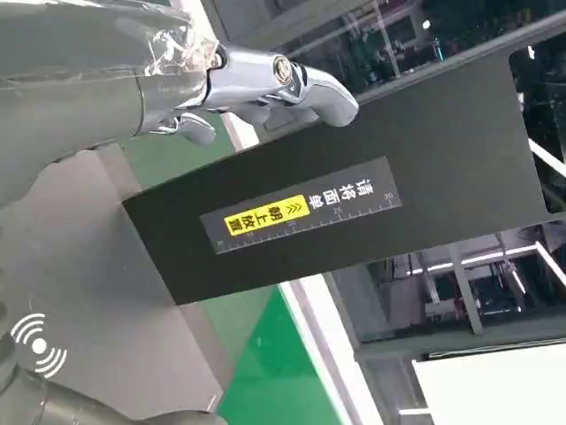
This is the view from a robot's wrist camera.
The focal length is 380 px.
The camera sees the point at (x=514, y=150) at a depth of 0.31 m.
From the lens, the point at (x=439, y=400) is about 2.64 m away.
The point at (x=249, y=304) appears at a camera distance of 0.68 m.
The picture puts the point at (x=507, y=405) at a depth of 2.50 m.
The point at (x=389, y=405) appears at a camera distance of 3.17 m.
